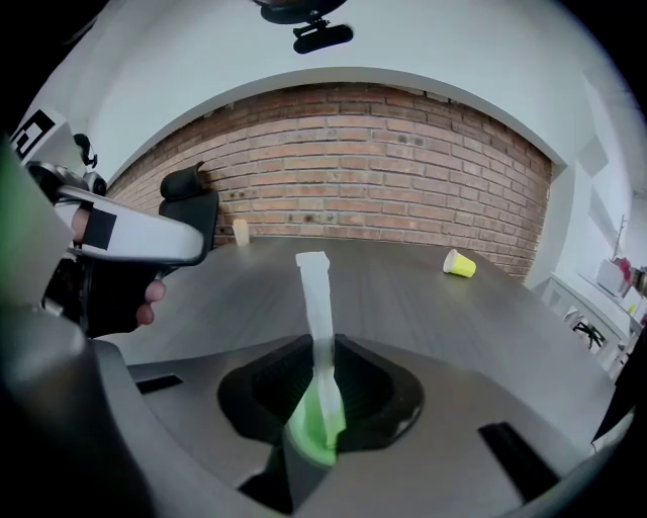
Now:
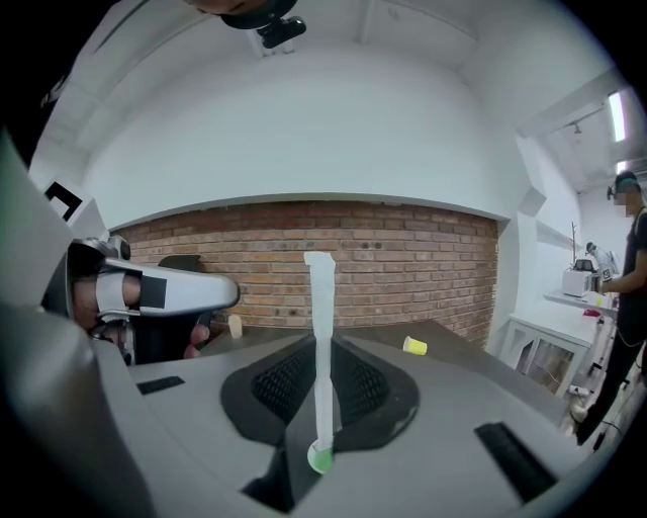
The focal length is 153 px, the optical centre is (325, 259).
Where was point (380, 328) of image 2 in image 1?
[413, 245]
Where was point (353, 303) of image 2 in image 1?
[383, 210]
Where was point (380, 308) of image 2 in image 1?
[415, 221]
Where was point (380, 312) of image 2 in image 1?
[414, 227]
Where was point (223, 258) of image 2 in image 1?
[230, 161]
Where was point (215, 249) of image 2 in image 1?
[221, 153]
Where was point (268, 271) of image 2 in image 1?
[280, 169]
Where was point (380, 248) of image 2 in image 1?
[421, 145]
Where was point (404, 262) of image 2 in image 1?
[450, 169]
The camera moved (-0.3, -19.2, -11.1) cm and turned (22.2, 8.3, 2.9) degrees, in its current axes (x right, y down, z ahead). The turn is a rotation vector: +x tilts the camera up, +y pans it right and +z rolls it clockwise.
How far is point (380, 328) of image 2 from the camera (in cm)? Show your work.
Match in image 1: (413, 245)
Lens distortion: too large to triangulate
Depth by eye ≈ 73.4 cm
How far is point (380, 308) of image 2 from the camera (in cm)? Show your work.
Match in image 1: (415, 221)
Lens distortion: too large to triangulate
Depth by eye ≈ 77.4 cm
